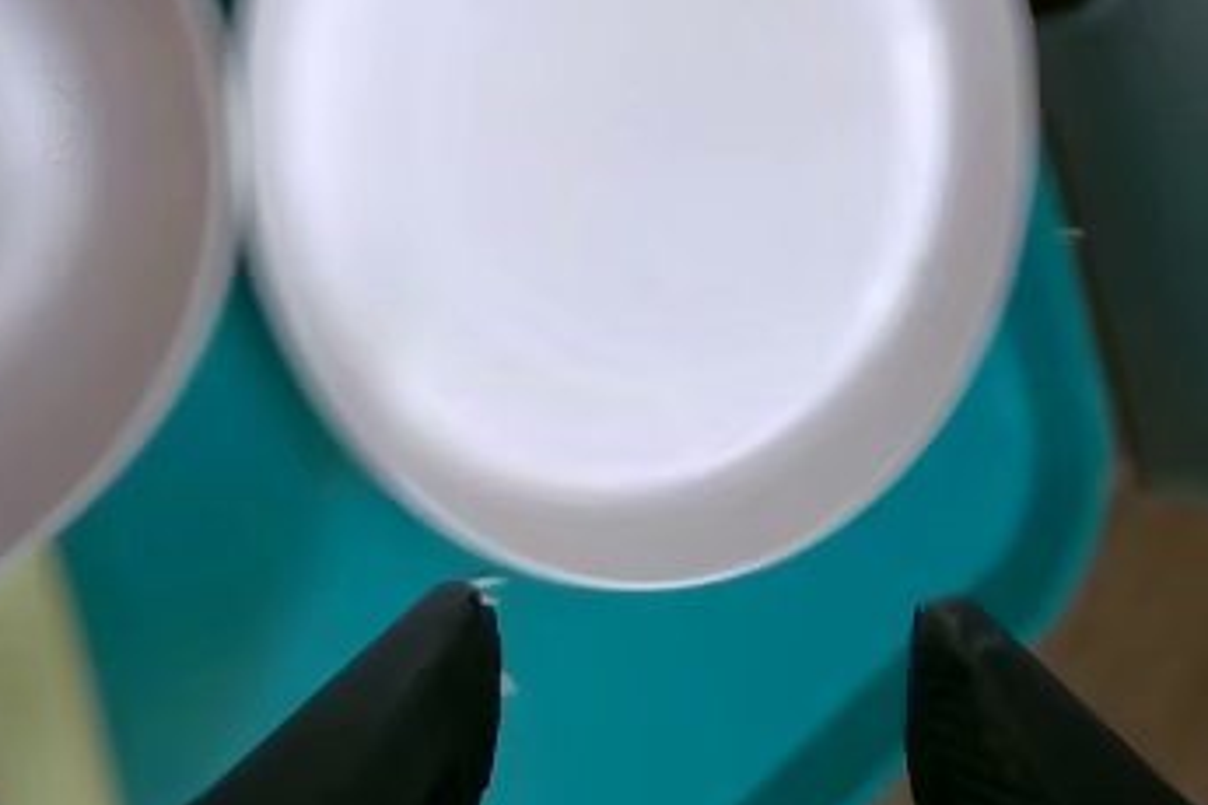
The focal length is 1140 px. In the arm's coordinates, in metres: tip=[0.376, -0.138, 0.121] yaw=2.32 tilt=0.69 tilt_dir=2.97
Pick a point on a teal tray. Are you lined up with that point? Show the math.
Teal tray: at (698, 722)
Spot straight below the gripper: (341, 407)
Offset right in the picture ≈ 0.087 m
Offset up in the picture ≈ -0.087 m
Picture right, in the arm's axes = (cos(yaw), sin(yaw)) = (cos(2.32), sin(2.32)) = (-0.681, 0.732)
Picture up, in the arm's axes = (-sin(yaw), cos(yaw)) = (-0.732, -0.681)
Move = offset right × picture right + offset up × picture up = 0.087 × (-0.681, 0.732) + (-0.087) × (-0.732, -0.681) = (0.004, 0.123) m
Goal = tip + move = (0.376, -0.138) + (0.004, 0.123) = (0.380, -0.015) m
Distance to move = √(0.004² + 0.123²) = 0.123 m
Lined up (within 0.02 m)? 0.123 ≥ 0.02, so no
